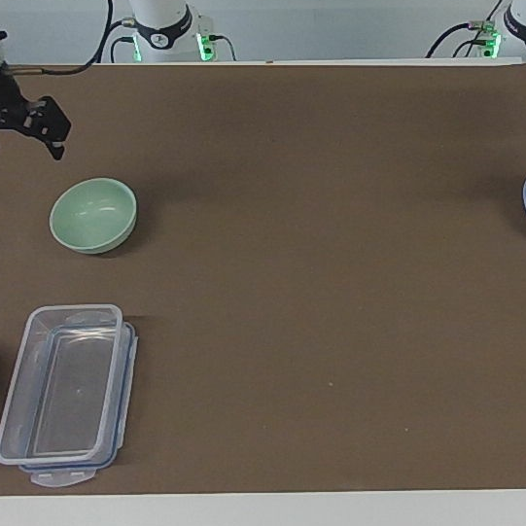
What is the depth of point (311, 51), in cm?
204.1
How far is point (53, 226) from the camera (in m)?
0.963
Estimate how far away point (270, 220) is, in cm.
102.6
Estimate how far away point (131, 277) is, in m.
0.959
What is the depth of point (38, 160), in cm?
108.7
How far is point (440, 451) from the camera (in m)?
0.818
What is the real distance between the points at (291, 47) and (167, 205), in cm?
110.6
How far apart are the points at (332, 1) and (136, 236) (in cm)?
113.5
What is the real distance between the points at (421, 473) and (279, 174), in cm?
54.0
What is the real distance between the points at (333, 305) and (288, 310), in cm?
7.0
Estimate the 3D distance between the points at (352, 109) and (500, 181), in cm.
31.8
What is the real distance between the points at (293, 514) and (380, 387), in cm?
20.1
